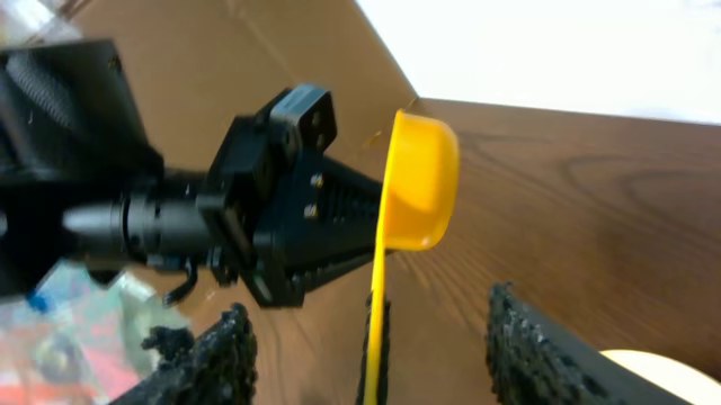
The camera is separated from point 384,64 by 901 mm.
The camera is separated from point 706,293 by 301 mm.
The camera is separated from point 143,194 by 187 mm.
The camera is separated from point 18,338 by 803 mm.
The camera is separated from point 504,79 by 628 mm.
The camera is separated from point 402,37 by 798 mm.
